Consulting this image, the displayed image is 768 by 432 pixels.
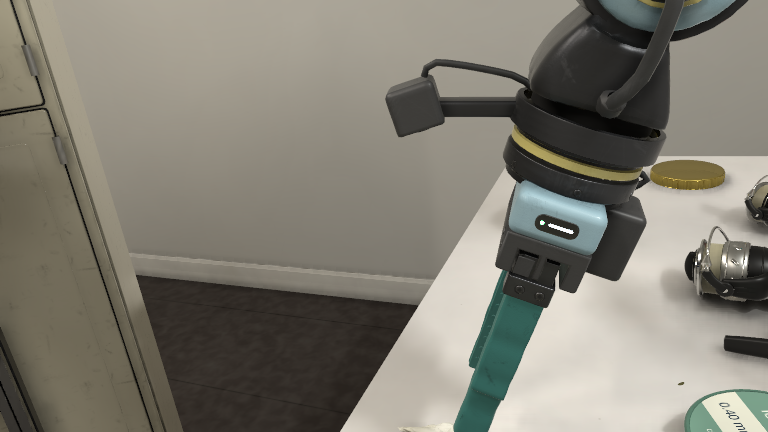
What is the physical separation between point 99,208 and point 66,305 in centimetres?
12.6

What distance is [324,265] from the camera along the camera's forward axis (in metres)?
2.082

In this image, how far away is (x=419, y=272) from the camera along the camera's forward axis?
1939mm

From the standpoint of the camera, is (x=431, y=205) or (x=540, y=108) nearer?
(x=540, y=108)

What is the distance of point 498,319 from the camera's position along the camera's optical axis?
0.278 m

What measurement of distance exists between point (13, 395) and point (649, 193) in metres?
0.809

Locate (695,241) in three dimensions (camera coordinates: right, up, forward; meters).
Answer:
(0.315, -0.026, 0.581)

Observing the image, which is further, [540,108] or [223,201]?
[223,201]

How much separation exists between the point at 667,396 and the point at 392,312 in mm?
1591

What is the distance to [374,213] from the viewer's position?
1.916 m

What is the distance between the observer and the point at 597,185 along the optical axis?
0.250 meters

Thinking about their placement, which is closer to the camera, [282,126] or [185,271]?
[282,126]

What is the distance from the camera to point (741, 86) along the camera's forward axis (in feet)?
4.546

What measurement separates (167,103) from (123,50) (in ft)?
0.785

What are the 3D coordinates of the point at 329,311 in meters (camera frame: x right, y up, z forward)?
(-0.190, -0.333, 2.005)

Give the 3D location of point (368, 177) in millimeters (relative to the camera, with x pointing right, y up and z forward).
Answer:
(-50, 125, 1872)

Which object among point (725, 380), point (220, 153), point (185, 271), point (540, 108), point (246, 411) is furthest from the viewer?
point (185, 271)

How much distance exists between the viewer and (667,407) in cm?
37.3

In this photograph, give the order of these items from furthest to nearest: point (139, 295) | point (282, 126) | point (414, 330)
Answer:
point (282, 126)
point (139, 295)
point (414, 330)

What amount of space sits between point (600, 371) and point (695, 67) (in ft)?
4.125

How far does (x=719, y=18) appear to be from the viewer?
217 mm

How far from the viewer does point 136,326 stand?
31.46 inches

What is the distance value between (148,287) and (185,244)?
24.3 cm
